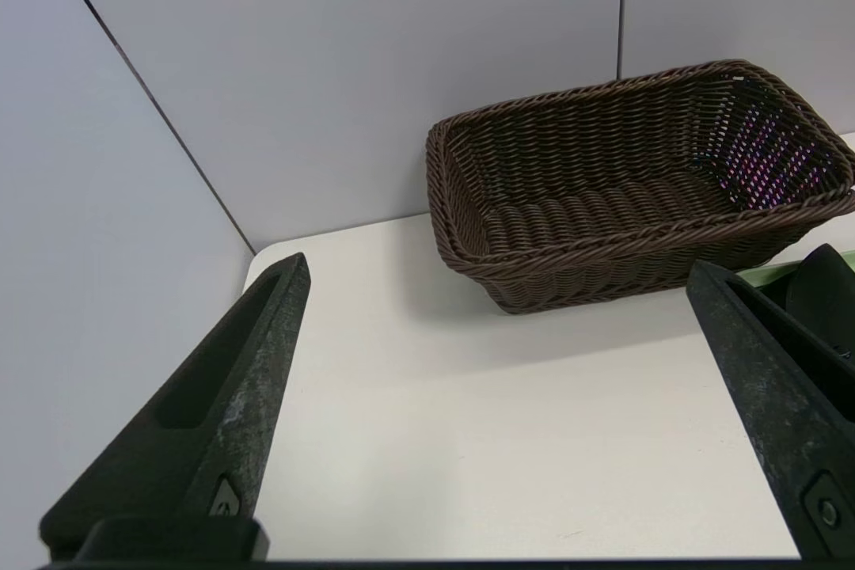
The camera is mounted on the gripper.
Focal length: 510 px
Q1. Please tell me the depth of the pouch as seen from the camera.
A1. 35.0 cm

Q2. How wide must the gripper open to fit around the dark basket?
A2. 19.1 cm

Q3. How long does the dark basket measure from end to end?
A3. 29.9 cm

